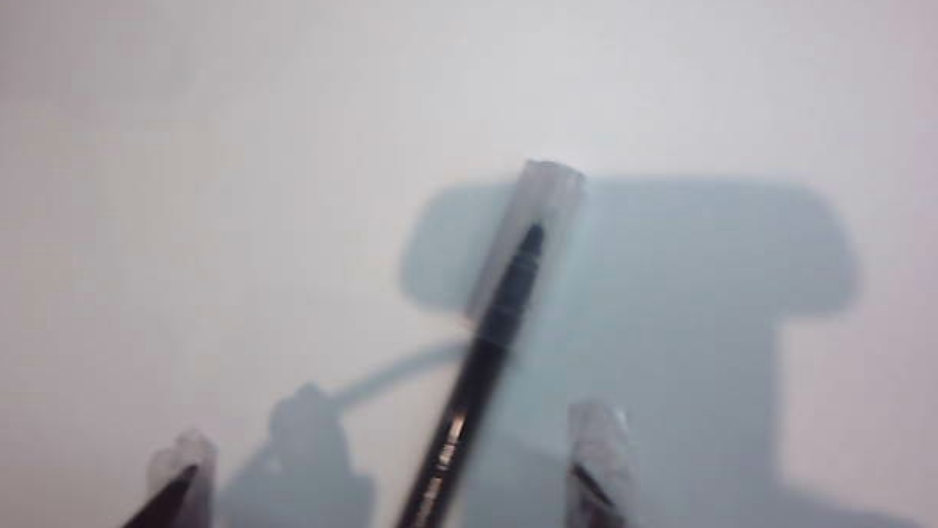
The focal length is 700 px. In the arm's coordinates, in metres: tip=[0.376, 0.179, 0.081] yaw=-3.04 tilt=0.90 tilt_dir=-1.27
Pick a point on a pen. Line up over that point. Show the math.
Pen: at (482, 363)
Where the gripper would land: (456, 469)
Gap right in the picture ≈ 0.005 m
Gap up in the picture ≈ 0.020 m
Picture right, in the arm's axes = (cos(yaw), sin(yaw)) = (cos(-3.04), sin(-3.04)) = (-0.995, -0.101)
Picture up, in the arm's axes = (-sin(yaw), cos(yaw)) = (0.101, -0.995)
Move = gap right × picture right + gap up × picture up = 0.005 × (-0.995, -0.101) + 0.020 × (0.101, -0.995) = (-0.003, -0.020) m
New position = tip + move = (0.376, 0.179) + (-0.003, -0.020) = (0.373, 0.159) m
Length of the move = √((-0.003)² + (-0.020)²) = 0.02022 m
Lined up before moving (within 0.02 m)? 0.02022 ≥ 0.02, so no
